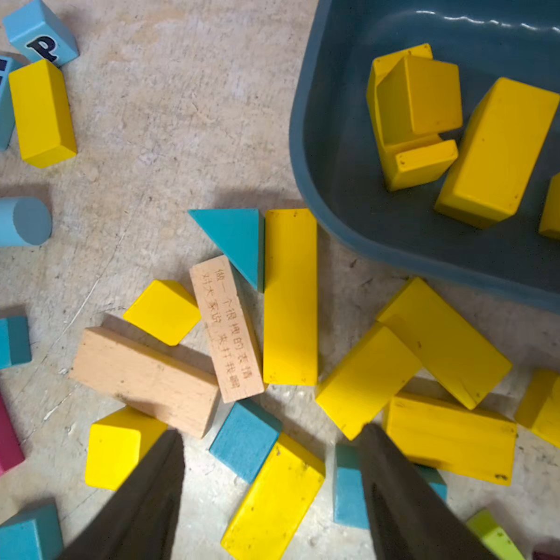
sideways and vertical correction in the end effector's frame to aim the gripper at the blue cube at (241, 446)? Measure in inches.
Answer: 0.6 in to the left, 2.5 in down
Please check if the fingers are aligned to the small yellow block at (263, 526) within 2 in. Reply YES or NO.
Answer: NO
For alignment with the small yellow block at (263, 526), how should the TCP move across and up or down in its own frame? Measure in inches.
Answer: 0.1 in to the left, 3.7 in down
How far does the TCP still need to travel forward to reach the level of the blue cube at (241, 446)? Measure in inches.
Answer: 2.0 in
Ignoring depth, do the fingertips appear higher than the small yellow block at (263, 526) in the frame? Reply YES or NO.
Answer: YES
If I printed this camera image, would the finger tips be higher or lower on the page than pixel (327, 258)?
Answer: lower
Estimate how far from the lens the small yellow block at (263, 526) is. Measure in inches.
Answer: 6.4 in
